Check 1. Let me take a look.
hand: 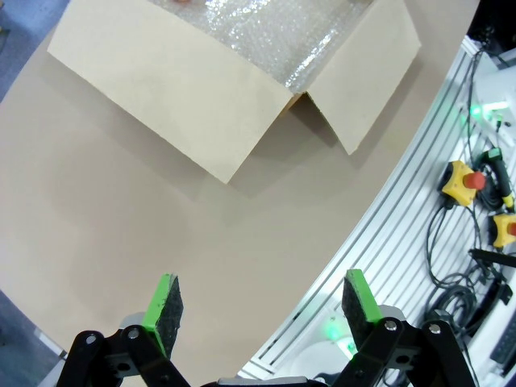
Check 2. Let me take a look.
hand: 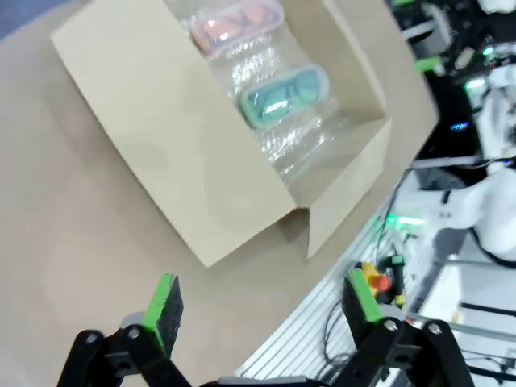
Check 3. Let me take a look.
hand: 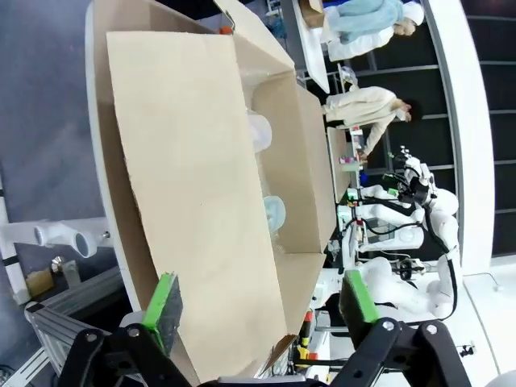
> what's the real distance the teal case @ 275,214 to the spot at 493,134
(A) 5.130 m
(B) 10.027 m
A
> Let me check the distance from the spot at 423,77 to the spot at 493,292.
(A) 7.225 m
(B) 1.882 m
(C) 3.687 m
C
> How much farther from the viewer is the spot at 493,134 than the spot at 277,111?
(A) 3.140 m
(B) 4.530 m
A
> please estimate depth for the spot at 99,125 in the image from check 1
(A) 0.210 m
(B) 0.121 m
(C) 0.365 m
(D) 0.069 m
C
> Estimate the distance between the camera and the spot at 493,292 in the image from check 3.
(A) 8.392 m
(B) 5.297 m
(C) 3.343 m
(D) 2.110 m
C
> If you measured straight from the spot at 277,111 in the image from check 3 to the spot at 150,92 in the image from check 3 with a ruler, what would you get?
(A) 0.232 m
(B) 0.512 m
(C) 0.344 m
C
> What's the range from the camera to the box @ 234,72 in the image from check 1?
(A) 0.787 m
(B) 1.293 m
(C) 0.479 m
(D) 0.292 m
D
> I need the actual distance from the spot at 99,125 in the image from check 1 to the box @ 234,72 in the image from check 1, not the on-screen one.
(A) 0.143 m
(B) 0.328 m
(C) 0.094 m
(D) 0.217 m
D
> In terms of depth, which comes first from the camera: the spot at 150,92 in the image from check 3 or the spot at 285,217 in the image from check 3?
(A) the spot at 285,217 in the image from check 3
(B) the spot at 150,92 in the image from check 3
B
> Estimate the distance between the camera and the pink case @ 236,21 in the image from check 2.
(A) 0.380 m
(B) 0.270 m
A
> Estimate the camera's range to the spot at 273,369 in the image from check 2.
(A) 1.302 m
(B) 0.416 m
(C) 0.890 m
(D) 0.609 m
D
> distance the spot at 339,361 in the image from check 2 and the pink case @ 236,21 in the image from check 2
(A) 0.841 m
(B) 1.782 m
A
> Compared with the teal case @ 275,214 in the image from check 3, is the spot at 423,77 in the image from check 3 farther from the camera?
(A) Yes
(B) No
A
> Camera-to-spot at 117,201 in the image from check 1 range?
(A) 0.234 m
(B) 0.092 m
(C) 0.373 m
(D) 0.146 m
C
